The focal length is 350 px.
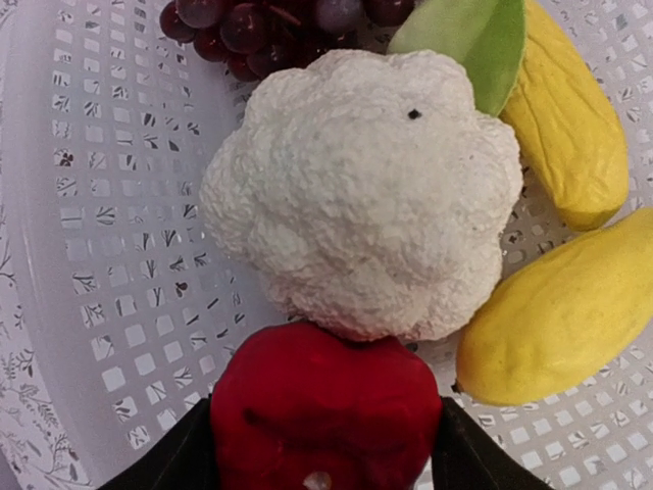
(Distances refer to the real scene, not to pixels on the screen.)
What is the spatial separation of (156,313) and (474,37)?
156mm

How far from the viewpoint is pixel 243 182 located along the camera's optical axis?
0.101 meters

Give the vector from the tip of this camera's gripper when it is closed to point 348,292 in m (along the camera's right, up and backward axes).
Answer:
(0.007, 0.037, -0.004)

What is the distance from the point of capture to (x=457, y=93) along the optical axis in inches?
3.85

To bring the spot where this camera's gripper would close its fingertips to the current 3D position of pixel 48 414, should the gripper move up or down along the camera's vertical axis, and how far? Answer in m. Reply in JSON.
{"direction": "down", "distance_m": 0.097}

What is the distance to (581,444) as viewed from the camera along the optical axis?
9.0cm

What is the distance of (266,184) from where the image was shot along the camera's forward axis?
0.311 ft

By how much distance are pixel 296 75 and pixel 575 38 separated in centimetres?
17.7

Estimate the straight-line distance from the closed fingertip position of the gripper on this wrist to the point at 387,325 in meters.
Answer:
0.033

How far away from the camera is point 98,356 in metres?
0.086

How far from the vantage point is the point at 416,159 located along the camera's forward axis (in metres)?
0.084

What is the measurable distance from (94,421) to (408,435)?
8.9 cm

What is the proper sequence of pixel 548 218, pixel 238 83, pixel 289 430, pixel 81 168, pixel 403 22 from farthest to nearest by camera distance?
pixel 238 83
pixel 548 218
pixel 403 22
pixel 81 168
pixel 289 430

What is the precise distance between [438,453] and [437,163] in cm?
8.0

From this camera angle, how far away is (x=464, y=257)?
9.8cm

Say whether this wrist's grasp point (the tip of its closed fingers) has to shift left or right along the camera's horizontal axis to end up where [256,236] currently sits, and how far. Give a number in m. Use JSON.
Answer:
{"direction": "left", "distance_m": 0.020}

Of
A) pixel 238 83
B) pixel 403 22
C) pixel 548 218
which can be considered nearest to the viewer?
pixel 403 22

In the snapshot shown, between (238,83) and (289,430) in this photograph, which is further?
(238,83)

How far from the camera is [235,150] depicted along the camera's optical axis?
10.5 centimetres

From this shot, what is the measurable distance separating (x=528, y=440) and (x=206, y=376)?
0.130 m

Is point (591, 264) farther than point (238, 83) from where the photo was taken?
No

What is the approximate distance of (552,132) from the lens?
0.372ft

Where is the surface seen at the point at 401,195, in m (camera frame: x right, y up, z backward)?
(0.019, 0.011, -0.085)

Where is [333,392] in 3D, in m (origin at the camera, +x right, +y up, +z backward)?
(0.002, -0.035, -0.076)

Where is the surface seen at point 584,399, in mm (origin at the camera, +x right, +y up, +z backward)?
(110, -67, -108)
